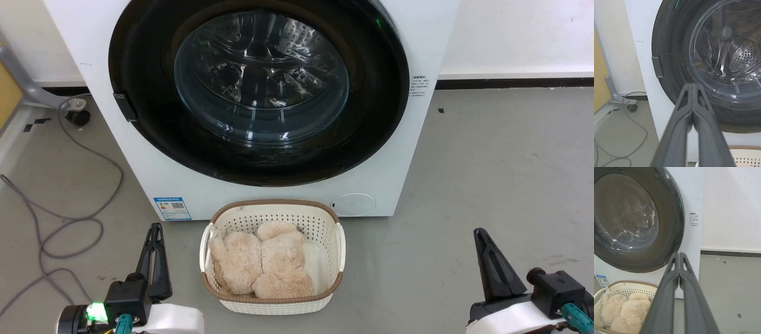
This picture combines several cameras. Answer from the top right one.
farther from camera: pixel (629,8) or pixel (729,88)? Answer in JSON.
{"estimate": "pixel (729,88)"}
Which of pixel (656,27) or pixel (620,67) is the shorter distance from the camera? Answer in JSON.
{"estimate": "pixel (656,27)"}
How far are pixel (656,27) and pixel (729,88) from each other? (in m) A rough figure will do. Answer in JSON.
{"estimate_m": 0.29}
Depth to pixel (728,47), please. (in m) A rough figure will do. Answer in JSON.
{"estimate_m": 0.43}
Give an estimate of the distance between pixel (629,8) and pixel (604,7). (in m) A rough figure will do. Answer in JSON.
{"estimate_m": 0.68}
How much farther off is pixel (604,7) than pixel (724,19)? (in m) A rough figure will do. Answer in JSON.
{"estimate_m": 0.55}
